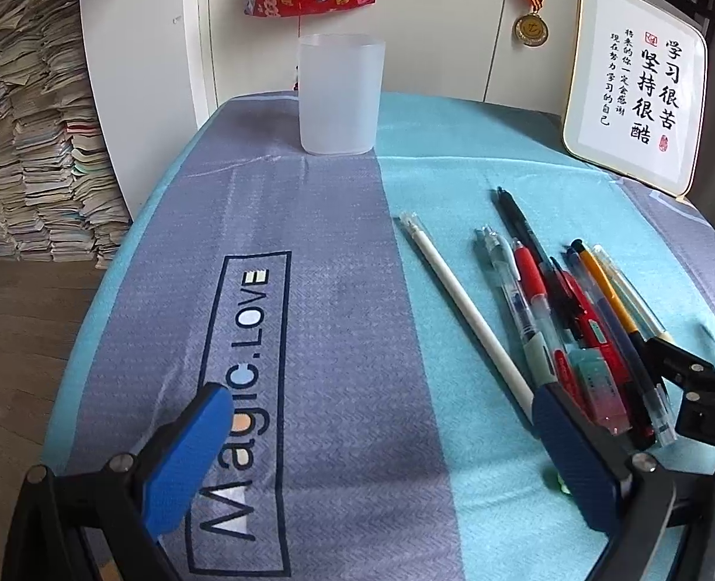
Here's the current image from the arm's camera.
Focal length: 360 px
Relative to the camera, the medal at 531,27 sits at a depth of 17.9 inches.
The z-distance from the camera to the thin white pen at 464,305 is 6.9 inches.
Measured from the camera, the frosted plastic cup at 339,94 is 9.5 inches away.
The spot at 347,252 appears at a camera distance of 8.0 inches.
